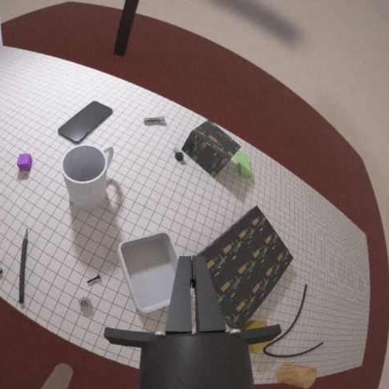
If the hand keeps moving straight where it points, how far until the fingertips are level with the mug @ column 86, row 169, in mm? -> 223 mm
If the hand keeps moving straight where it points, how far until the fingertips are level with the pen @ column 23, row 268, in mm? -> 46 mm
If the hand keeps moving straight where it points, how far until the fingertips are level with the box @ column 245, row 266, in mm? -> 136 mm
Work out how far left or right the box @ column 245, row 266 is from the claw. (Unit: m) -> 0.120 m to the right
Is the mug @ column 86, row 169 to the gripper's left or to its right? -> left
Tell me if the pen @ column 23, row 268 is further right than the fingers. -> no
